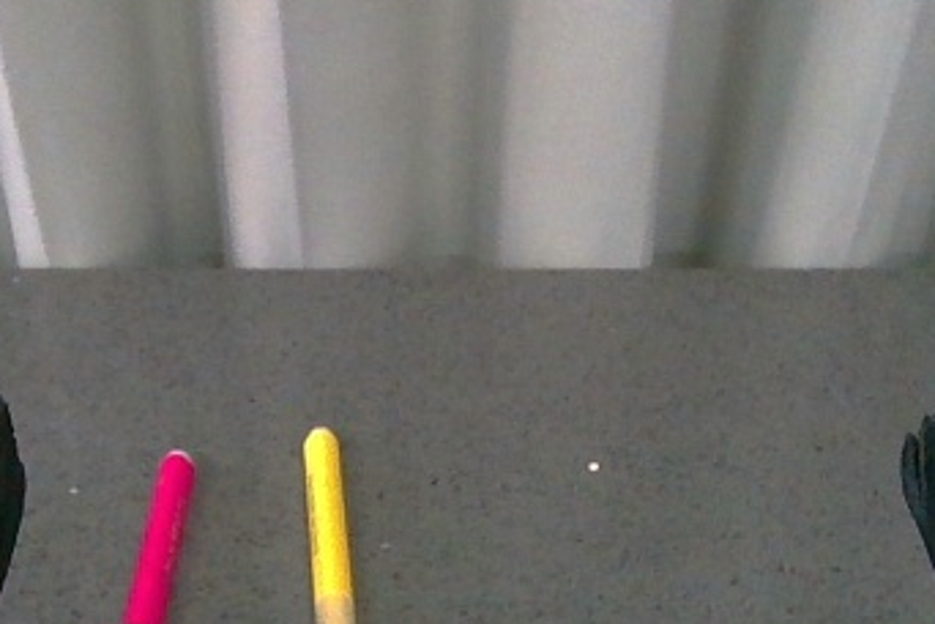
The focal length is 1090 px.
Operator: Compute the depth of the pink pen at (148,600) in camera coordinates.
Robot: 429 mm
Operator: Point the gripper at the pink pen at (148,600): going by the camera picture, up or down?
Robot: down
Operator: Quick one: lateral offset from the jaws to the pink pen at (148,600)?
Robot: left: 92 mm
